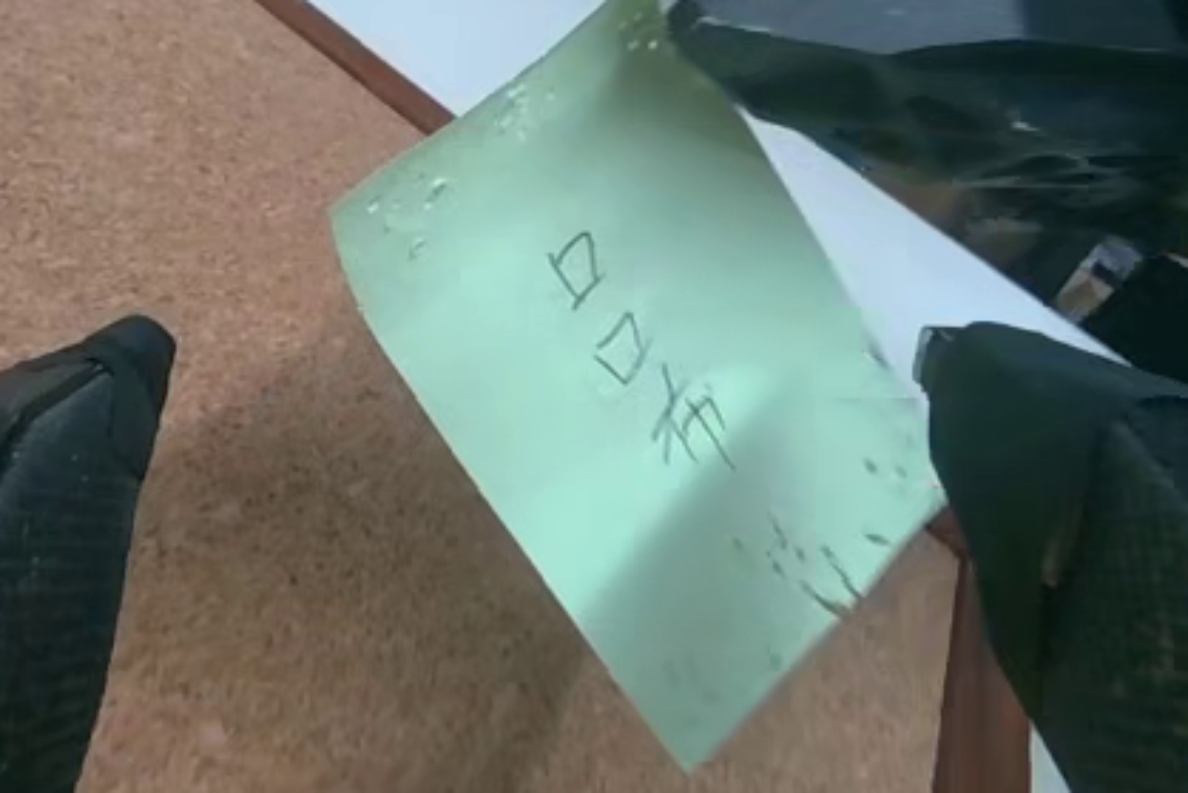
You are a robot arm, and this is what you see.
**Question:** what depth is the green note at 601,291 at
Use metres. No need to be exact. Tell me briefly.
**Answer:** Its depth is about 0.12 m.

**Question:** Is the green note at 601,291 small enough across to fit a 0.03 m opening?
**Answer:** No

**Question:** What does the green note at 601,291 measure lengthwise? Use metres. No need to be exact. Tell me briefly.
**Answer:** Roughly 0.07 m at its longest.

